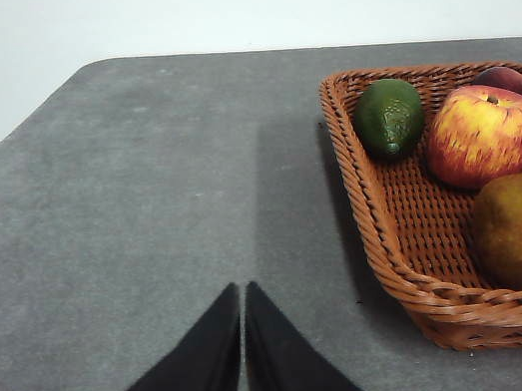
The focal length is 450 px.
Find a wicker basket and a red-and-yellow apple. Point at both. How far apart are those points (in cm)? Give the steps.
Wicker basket: pixel (413, 220), depth: about 31.4 cm
Red-and-yellow apple: pixel (485, 127), depth: about 30.0 cm
Offset across the image: about 7.5 cm
Depth offset = 31.4 - 30.0 = 1.4 cm
Straight-line distance = sqrt(offset across the image^2 + depth offset^2) = sqrt(7.5^2 + 1.4^2) = 7.6 cm
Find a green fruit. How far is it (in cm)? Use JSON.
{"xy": [389, 114], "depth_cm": 35.5}
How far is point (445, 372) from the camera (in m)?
0.23
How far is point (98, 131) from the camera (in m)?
0.49
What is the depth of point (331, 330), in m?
0.25
